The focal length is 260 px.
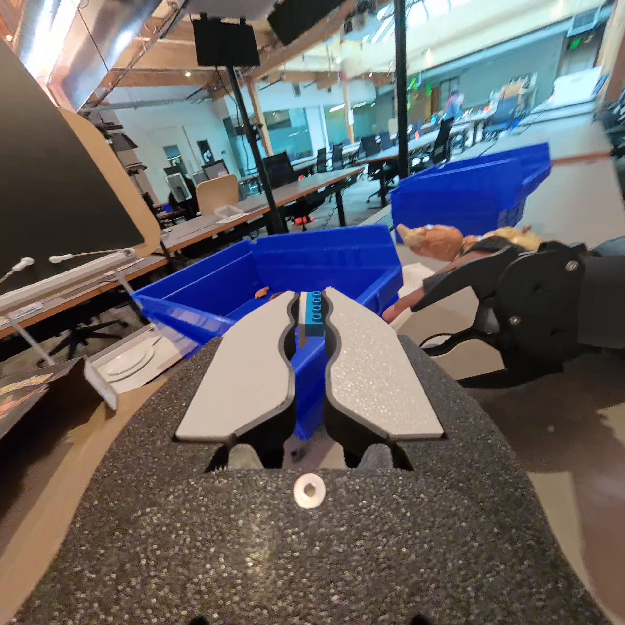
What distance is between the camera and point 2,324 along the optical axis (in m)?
1.169

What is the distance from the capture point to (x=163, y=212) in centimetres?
408.5

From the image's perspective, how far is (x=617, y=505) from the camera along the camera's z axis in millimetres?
176

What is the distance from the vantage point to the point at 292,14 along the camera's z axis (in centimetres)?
58.9

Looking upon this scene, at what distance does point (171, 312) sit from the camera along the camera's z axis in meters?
0.275

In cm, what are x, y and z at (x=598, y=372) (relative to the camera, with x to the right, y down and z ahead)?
(28.0, 5.9, 25.7)

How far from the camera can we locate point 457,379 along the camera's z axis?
0.614 ft

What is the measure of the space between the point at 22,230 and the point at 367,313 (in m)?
0.505

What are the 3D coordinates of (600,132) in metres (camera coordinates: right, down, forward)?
(1.681, -1.052, 1.531)

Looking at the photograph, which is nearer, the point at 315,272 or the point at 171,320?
the point at 171,320

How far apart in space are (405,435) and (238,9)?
85.8 cm

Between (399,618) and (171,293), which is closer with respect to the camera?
(399,618)

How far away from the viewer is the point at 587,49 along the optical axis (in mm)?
4473

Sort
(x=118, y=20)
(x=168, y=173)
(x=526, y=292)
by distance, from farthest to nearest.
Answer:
(x=168, y=173), (x=118, y=20), (x=526, y=292)

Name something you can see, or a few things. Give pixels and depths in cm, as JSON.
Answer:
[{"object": "open blue bin", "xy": [325, 260], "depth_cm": 37.5}]

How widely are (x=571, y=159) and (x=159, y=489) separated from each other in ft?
6.000

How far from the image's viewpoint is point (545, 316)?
0.164m

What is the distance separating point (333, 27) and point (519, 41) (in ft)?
11.152
